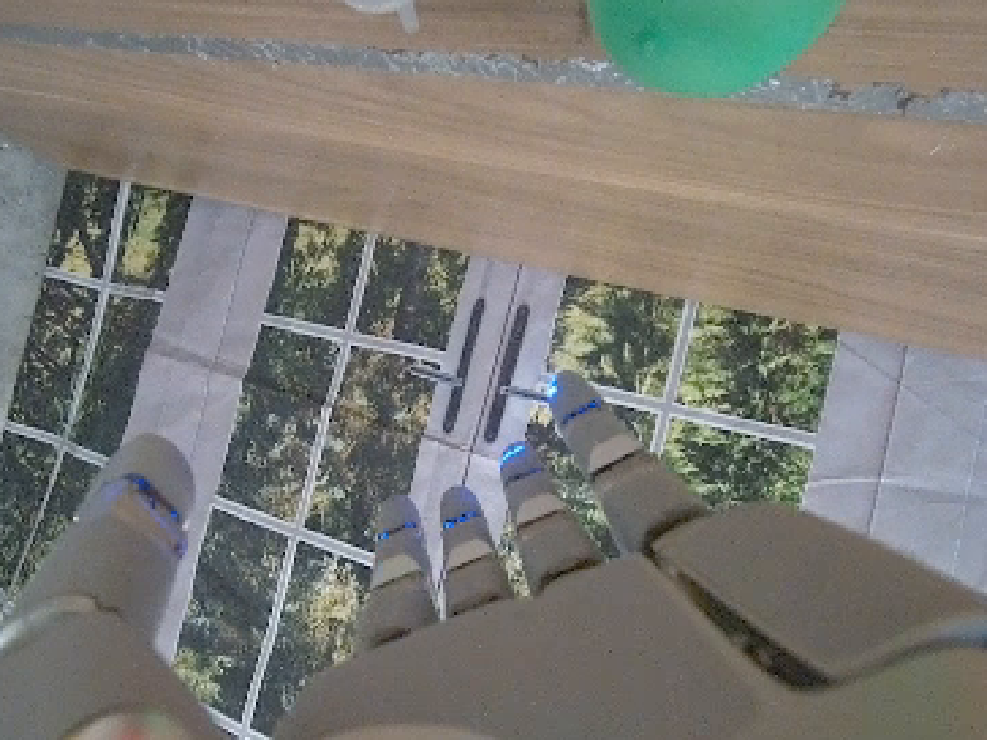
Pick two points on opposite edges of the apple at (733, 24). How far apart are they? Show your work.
Actual span ~ 6.2 cm
Endpoints: (591, 24), (830, 24)
Span in the image = 830 - 591 = 239 px
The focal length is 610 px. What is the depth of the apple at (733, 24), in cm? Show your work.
Distance from the camera = focal length * actual span / span in the image = 610 * 6.2 / 239 = 15.8 cm
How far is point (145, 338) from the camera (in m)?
0.745
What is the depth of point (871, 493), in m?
0.463
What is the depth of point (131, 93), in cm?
50.4
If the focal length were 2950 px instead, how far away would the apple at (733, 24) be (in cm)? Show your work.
Distance from the camera = focal length * actual span / span in the image = 2950 * 6.2 / 239 = 76.5 cm
